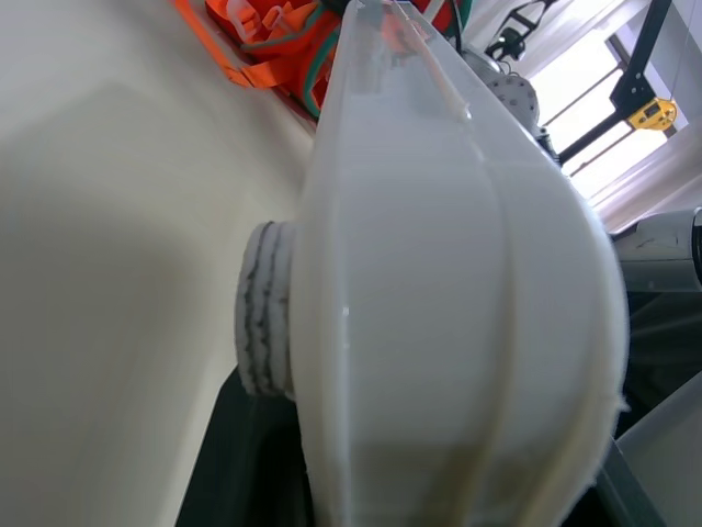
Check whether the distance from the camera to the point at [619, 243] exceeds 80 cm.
No
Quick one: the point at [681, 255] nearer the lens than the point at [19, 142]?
No
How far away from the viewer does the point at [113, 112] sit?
About 21.7 cm
